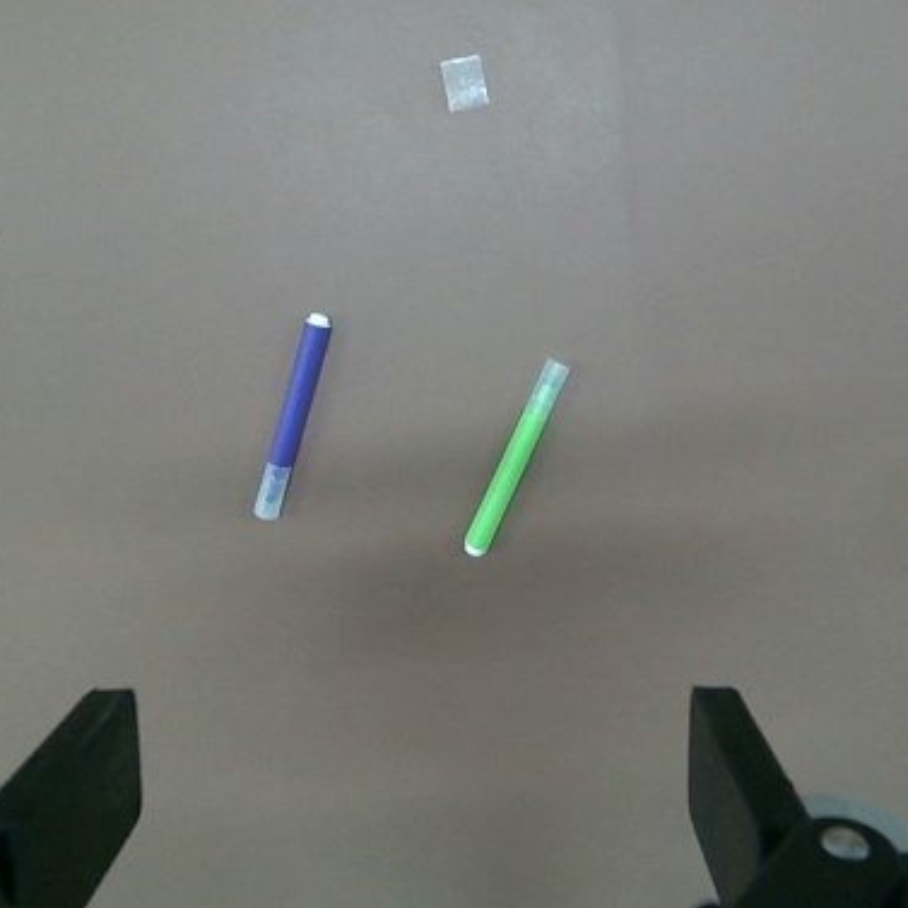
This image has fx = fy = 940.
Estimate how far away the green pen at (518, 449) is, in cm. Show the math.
Physical size ≈ 13.2 cm
Edge pixels: (471, 555), (559, 362)
Size in pixels = √((559 - 471)² + (555 - 362)²) = 212 px
Depth = focal length × physical size / size in pixels = 940 × 13.2 / 212 = 58.5 cm
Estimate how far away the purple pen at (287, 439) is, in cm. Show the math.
Physical size ≈ 13.6 cm
Edge pixels: (265, 520), (322, 313)
Size in pixels = √((322 - 265)² + (520 - 313)²) = 215 px
Depth = focal length × physical size / size in pixels = 940 × 13.6 / 215 = 59.5 cm
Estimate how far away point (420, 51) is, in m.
0.55
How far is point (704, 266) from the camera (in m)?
0.56
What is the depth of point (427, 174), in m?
0.56
